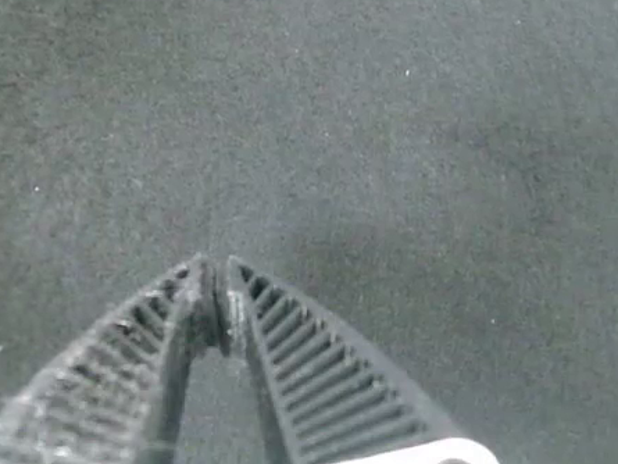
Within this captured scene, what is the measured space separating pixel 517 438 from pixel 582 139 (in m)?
0.10

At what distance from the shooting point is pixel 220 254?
0.18 m

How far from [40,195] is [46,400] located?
9.6cm

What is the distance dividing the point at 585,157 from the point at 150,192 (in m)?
0.14

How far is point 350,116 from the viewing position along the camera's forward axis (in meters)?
0.19

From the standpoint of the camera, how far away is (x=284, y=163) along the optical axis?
7.31 inches

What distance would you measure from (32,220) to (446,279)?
11.8 cm

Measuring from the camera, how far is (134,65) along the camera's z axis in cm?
18.4

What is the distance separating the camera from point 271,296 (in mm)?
118

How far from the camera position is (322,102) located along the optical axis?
193 mm

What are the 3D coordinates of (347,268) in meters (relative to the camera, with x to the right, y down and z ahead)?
(0.011, 0.010, 0.182)

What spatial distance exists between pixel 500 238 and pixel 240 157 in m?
0.08

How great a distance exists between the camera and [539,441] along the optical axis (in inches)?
7.16

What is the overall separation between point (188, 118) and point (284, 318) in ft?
0.30

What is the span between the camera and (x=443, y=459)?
83 mm

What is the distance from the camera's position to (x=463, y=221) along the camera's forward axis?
0.19 metres

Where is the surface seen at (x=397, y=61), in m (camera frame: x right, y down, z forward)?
(0.028, -0.055, 0.202)

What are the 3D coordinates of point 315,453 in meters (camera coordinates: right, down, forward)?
(0.001, 0.030, 0.088)
